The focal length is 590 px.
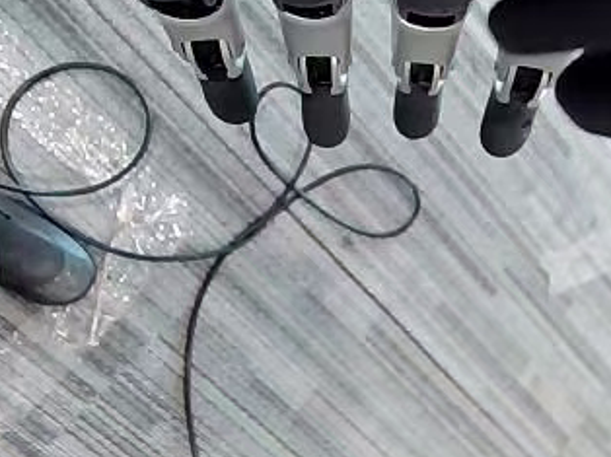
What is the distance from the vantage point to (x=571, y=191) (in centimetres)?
70.2

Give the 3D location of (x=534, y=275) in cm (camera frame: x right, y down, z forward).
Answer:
(28.3, 6.0, 69.6)

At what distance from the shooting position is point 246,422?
649 millimetres

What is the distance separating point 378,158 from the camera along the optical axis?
0.662m

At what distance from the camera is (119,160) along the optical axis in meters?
0.627

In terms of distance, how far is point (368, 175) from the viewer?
2.165 feet

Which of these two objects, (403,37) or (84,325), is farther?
(84,325)

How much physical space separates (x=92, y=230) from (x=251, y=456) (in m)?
0.276

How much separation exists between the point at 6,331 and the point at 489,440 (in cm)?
51.6

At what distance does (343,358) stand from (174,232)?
22.0 centimetres

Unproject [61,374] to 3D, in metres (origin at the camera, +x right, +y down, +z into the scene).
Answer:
(-0.218, 0.135, 0.622)

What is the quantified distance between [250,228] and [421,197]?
0.631ft

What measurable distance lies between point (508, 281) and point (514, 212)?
8.5cm

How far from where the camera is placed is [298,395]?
0.655 m

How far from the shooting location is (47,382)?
619mm

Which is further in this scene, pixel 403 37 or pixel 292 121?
pixel 292 121

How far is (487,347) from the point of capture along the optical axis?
69.0 cm

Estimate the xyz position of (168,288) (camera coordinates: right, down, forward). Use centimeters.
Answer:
(-13.0, 5.9, 63.7)

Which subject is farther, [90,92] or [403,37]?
[90,92]

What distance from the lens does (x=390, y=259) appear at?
66.7 cm

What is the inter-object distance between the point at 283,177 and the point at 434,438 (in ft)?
1.140
